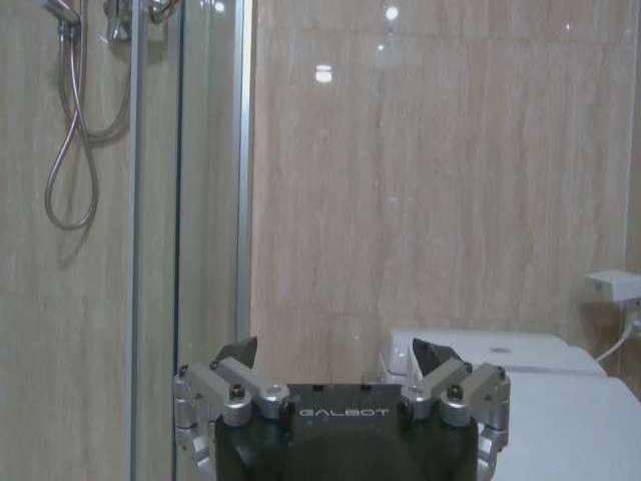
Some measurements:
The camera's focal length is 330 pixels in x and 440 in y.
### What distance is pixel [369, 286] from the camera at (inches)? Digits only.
35.9

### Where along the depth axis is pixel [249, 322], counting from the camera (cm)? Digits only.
92.3

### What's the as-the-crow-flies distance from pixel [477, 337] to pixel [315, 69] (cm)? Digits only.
67.5

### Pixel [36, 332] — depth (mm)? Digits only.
905

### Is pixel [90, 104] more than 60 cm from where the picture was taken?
Yes.

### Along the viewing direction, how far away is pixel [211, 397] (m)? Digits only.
0.135

